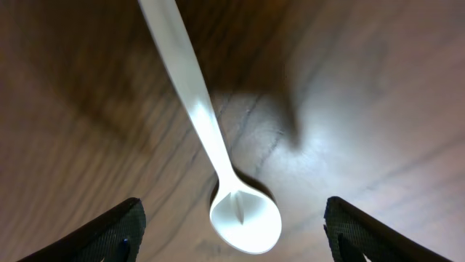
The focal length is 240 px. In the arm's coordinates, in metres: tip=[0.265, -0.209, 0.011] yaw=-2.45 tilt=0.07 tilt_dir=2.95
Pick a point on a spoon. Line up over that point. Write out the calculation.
Spoon: pixel (244, 212)
Where the gripper would land: (228, 185)
Offset right in the picture ≈ 0.008 m
Offset up in the picture ≈ -0.018 m
Picture right, in the arm's axes = (cos(yaw), sin(yaw)) = (cos(-2.45), sin(-2.45)) = (-0.770, -0.638)
Picture up, in the arm's axes = (-sin(yaw), cos(yaw)) = (0.638, -0.770)
Move = offset right * picture right + offset up * picture up = 0.008 * (-0.770, -0.638) + (-0.018) * (0.638, -0.770) = (-0.018, 0.009) m
New position = tip + move = (0.265, -0.209) + (-0.018, 0.009) = (0.247, -0.200) m
Length of the move = sqrt((-0.018)^2 + 0.009^2) = 0.02012 m
Already lined up (within 0.02 m)? 0.02012 >= 0.02, so no
